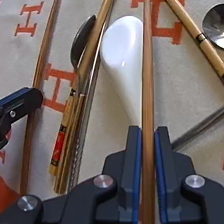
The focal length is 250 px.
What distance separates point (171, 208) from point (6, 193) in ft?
0.778

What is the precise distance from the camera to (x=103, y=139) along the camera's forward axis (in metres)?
0.181

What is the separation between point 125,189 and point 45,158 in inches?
6.04

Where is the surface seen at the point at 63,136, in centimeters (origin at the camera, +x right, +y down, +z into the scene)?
(-4.0, 2.1, 19.9)

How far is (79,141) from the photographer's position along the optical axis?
0.635ft

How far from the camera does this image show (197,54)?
14.5 cm

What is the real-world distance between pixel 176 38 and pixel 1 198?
0.260m

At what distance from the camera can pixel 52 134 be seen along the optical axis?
21.5cm

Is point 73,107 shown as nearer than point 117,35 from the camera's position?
No

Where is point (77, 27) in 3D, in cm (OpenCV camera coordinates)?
(-3.4, -7.6, 21.4)

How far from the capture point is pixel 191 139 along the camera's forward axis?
0.457 feet

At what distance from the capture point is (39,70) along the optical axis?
0.773 ft

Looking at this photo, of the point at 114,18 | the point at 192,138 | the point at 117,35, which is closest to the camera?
the point at 192,138

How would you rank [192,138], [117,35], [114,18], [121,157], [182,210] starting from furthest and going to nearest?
[114,18] → [117,35] → [192,138] → [121,157] → [182,210]

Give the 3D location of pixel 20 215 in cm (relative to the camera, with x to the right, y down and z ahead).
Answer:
(-2.9, 3.3, 6.9)

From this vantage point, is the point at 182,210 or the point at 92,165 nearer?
the point at 182,210

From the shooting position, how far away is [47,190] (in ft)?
0.698

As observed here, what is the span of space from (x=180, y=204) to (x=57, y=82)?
17.0cm

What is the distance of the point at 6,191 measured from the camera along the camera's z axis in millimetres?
254

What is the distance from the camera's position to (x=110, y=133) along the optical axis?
0.178 meters

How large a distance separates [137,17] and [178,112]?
0.080m

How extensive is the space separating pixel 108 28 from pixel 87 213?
14.4 centimetres

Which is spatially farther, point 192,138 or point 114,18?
point 114,18
